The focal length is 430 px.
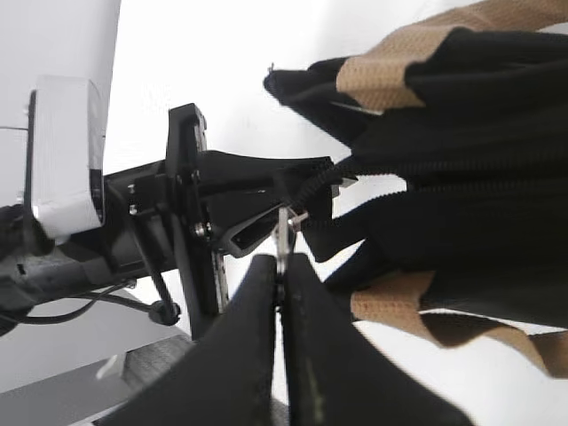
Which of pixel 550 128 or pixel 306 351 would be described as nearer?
pixel 306 351

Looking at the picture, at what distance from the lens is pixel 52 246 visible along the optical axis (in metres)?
0.192

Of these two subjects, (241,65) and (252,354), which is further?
(241,65)

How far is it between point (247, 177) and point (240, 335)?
0.127m

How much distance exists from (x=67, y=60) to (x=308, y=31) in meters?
0.423

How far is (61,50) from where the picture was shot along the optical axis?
623mm

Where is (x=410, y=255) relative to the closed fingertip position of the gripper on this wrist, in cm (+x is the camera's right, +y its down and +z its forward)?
(4.4, -0.5, 2.8)

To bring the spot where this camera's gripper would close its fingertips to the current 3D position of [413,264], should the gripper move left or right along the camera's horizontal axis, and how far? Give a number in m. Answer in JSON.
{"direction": "right", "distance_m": 0.045}

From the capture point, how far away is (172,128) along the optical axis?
0.717 ft

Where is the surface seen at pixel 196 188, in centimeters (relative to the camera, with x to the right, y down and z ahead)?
(-4.3, -0.4, 21.1)

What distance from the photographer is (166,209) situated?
20.4 cm

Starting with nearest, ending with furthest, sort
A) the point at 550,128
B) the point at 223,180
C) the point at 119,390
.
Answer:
the point at 550,128 → the point at 223,180 → the point at 119,390

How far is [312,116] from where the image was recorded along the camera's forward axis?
0.168 metres

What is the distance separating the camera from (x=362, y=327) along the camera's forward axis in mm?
378

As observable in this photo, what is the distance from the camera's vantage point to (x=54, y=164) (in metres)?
0.182

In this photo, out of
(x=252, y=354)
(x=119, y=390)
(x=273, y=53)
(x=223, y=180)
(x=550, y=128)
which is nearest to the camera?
(x=252, y=354)

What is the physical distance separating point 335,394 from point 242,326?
2.6 centimetres

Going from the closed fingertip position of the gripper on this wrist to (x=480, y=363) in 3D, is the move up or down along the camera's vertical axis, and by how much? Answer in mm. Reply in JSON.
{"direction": "down", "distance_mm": 94}

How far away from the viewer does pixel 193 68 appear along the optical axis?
18.97 inches

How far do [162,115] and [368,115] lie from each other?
41.1 centimetres

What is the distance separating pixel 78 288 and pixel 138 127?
0.382 metres

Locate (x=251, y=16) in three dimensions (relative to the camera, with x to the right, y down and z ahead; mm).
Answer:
(-33, -172, 418)

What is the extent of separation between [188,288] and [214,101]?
0.980 ft

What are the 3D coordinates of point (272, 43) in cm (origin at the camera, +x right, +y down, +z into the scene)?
(-1.3, -14.2, 40.6)

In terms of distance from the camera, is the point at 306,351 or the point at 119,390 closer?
the point at 306,351

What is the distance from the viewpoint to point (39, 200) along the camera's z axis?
0.577 feet

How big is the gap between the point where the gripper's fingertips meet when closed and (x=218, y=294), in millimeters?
98
